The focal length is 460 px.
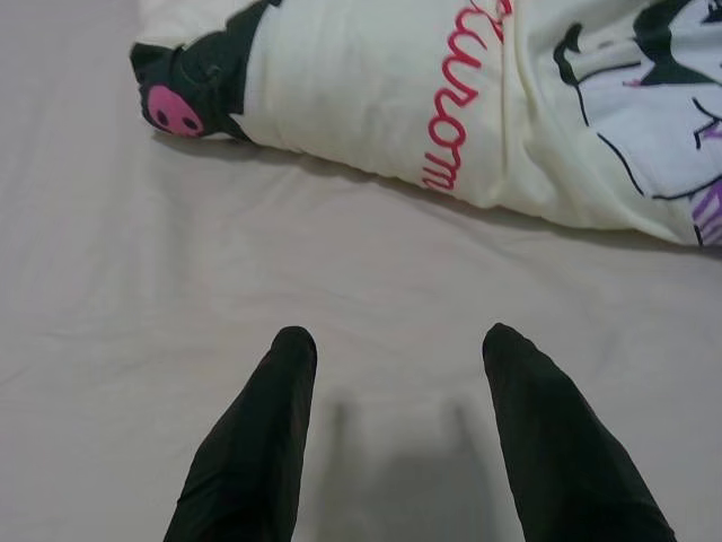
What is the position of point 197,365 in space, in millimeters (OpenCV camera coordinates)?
(-83, 46, 228)

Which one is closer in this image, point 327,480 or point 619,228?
point 327,480

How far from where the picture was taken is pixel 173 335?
239 millimetres

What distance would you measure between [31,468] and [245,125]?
212 millimetres

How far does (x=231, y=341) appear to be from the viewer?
23.5 centimetres

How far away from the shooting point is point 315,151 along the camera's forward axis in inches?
11.63

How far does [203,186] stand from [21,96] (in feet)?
0.73

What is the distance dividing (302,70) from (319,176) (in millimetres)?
68

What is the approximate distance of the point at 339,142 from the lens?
0.915 feet

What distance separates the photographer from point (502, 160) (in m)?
0.24

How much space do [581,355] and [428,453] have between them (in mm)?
88

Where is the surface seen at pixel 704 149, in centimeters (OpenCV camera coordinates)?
(16.4, -5.9, 22.0)

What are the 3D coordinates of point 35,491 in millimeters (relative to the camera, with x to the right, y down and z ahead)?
(-142, 95, 198)

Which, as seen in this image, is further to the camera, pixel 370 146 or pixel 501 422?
pixel 370 146

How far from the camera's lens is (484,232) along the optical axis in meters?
0.27

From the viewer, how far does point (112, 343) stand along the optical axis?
0.781ft

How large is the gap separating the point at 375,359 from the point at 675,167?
0.570ft

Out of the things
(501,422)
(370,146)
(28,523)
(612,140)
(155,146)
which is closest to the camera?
(501,422)

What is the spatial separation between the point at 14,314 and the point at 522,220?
11.48 inches

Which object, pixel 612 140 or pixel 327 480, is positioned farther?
pixel 612 140

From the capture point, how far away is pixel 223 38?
0.27 m

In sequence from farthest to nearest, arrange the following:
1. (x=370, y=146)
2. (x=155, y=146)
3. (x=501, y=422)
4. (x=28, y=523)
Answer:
(x=155, y=146), (x=370, y=146), (x=28, y=523), (x=501, y=422)

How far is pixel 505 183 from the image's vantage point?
249mm
